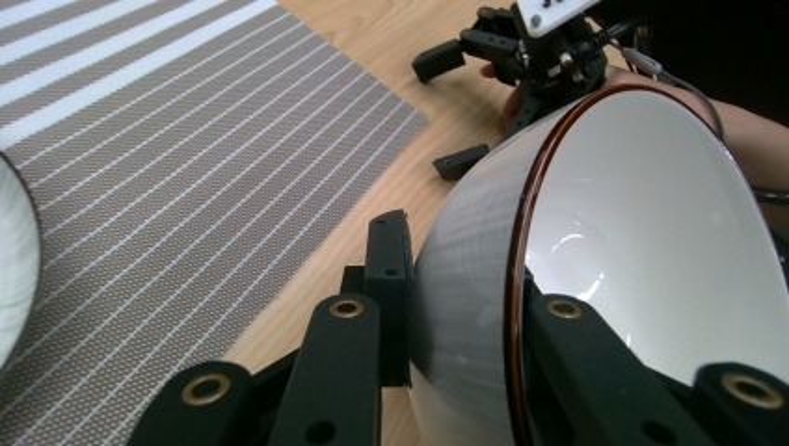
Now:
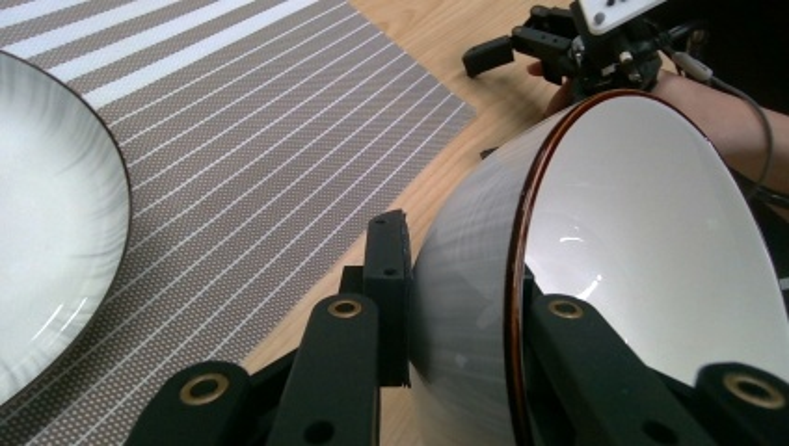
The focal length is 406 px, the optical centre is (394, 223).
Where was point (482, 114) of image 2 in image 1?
[436, 120]
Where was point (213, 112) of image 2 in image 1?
[145, 138]
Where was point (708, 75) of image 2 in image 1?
[657, 69]
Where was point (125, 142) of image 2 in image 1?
[46, 177]
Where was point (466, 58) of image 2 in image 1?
[416, 64]
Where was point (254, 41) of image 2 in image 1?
[189, 61]
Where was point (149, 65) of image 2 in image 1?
[73, 94]
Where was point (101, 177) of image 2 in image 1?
[9, 223]
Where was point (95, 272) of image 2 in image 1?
[5, 325]
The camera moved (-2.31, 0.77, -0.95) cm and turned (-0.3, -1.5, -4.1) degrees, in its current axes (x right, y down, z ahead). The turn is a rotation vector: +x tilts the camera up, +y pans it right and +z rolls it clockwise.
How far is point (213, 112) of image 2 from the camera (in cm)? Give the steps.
In image 1: (145, 138)
Lens distortion: small
Corrected for the turn = (145, 138) rotated by (0.3, 1.5, 4.1) degrees = (166, 120)
Parallax in x = 166 - 213 = -47 px
Pixels from centre = 166 - 394 = -228 px
Depth = (focal length * move right - pixels from centre * move ahead) / parallax = (406 * (-2.31) - (-228) * (-0.95)) / (-47) = (-937.86 - 216.6) / (-47) = -1154.46 / (-47) = 24.6 cm
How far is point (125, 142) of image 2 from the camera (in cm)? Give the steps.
In image 1: (46, 177)
Lens distortion: small
Corrected for the turn = (46, 177) rotated by (0.3, 1.5, 4.1) degrees = (68, 152)
Parallax in x = 68 - 125 = -57 px
Pixels from centre = 68 - 394 = -326 px
Depth = (focal length * move right - pixels from centre * move ahead) / parallax = (406 * (-2.31) - (-326) * (-0.95)) / (-57) = (-937.86 - 309.7) / (-57) = -1247.56 / (-57) = 21.9 cm
